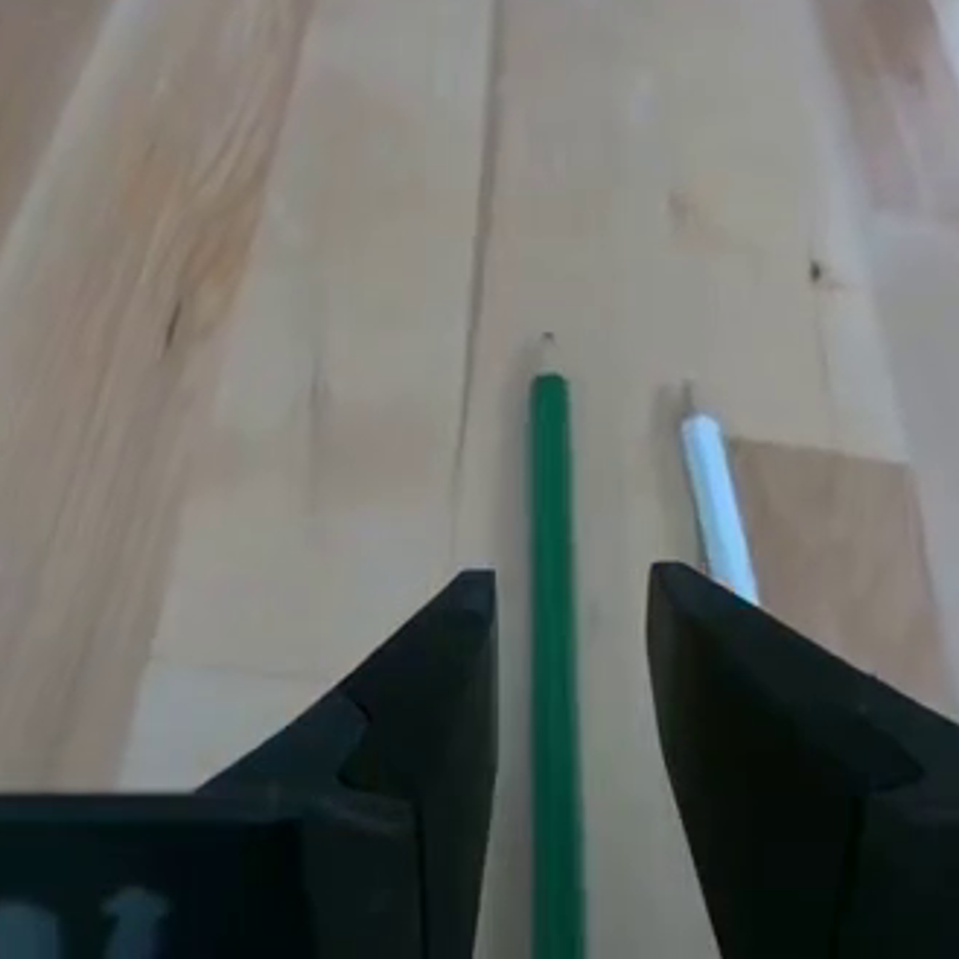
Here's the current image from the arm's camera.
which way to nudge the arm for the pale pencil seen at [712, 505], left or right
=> Going by the photo, right.
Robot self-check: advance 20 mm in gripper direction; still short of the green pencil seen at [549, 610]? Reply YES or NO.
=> YES
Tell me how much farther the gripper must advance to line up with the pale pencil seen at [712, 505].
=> Roughly 5.7 cm ahead of the tips.
